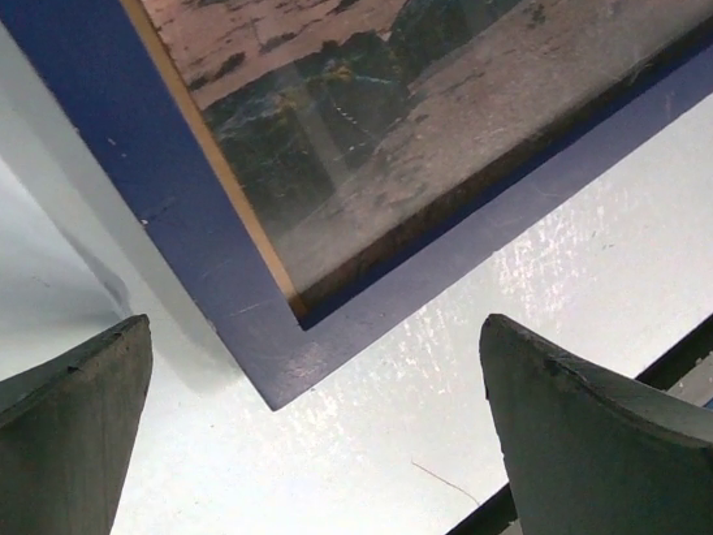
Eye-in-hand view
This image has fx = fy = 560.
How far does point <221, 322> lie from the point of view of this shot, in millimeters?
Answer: The camera is 159 mm from point <221, 322>.
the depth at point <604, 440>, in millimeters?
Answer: Close to 88 mm.
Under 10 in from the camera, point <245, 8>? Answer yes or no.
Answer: Yes
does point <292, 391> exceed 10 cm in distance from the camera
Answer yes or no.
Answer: Yes
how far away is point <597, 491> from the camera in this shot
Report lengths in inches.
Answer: It's 3.5 in away.
